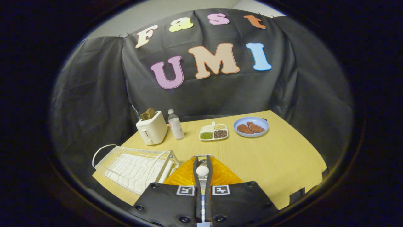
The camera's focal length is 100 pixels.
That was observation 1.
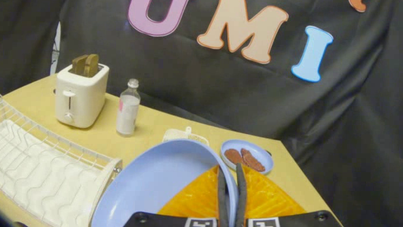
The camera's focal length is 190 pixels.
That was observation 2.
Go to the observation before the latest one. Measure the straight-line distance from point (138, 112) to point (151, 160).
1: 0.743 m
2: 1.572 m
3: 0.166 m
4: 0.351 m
1
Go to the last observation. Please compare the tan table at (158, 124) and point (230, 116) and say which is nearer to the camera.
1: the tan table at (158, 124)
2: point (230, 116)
1
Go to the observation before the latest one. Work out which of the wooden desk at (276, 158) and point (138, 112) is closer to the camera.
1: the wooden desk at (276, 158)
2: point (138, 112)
1
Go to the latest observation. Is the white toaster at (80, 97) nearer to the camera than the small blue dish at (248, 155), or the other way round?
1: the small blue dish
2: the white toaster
2
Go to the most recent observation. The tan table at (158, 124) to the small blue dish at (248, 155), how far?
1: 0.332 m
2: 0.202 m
1
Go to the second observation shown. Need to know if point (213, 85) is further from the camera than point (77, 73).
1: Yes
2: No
1
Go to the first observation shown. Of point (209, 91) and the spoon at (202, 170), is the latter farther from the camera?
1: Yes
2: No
2
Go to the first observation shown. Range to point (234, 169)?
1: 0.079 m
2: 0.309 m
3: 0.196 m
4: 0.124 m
2
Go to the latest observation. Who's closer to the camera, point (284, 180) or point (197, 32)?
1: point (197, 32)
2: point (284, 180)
2
